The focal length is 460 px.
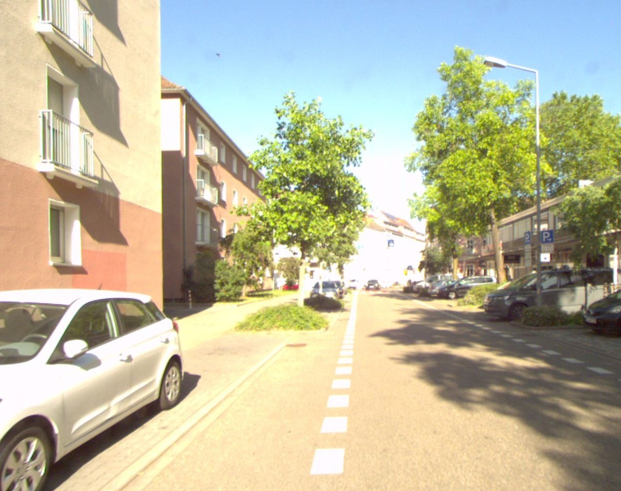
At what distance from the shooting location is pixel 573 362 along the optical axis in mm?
8593

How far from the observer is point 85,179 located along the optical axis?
1187 centimetres

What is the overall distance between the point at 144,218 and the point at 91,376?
11211 mm

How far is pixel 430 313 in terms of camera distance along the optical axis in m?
21.4

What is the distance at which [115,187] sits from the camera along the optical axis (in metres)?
13.2

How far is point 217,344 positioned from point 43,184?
5.25 meters

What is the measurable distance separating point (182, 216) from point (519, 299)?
62.2 ft

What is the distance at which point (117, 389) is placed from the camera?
14.7 ft

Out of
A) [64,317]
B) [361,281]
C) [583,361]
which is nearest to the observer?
[64,317]

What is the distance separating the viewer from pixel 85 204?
11771 millimetres

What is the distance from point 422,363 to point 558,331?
682cm

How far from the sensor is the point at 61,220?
11407 mm

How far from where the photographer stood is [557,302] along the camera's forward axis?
15.6 meters

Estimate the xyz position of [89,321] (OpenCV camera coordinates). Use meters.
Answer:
(-2.06, 0.74, 4.57)

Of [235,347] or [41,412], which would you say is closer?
[41,412]

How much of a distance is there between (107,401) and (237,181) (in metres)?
35.9

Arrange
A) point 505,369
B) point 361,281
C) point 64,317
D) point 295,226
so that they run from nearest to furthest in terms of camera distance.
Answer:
1. point 64,317
2. point 505,369
3. point 295,226
4. point 361,281

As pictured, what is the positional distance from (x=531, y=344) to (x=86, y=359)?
10.3 m

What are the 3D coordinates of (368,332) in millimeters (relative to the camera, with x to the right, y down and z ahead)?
(1914, 2771, 14253)

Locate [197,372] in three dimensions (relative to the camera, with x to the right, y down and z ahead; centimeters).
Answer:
(-203, 236, 856)

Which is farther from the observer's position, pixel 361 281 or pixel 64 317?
pixel 361 281

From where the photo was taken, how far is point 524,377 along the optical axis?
7229mm

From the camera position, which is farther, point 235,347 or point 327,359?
point 235,347
